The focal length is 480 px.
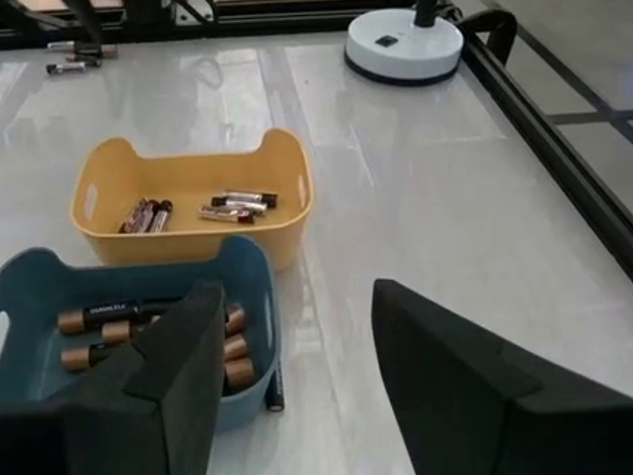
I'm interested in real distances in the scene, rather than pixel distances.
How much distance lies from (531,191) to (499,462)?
0.389 metres

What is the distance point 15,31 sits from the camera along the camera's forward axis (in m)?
0.546

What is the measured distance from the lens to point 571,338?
1.059 feet

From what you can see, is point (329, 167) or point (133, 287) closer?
point (133, 287)

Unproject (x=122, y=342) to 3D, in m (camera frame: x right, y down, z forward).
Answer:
(-0.118, 0.064, 0.279)

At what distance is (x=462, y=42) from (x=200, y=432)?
0.547 metres

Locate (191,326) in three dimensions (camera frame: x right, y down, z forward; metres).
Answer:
(-0.021, 0.015, 0.078)

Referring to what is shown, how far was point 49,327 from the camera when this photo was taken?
11.04 inches

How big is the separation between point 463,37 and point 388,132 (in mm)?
199

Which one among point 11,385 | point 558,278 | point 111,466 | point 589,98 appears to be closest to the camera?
point 111,466

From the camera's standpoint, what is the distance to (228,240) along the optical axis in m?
0.282

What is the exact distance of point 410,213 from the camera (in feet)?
1.284

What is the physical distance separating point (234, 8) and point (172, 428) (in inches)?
25.79

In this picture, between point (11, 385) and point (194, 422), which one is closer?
point (194, 422)

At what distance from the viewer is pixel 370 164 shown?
429mm

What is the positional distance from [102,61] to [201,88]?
14.0 centimetres

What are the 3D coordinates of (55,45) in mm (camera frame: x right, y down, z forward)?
(-319, -236, 543)

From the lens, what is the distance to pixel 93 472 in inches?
1.50

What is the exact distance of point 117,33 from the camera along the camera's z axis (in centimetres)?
56.1

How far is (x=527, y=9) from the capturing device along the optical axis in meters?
2.794

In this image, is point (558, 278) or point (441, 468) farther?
point (558, 278)

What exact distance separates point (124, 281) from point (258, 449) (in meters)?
0.127

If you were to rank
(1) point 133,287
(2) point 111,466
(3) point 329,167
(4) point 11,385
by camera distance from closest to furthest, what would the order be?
1. (2) point 111,466
2. (4) point 11,385
3. (1) point 133,287
4. (3) point 329,167
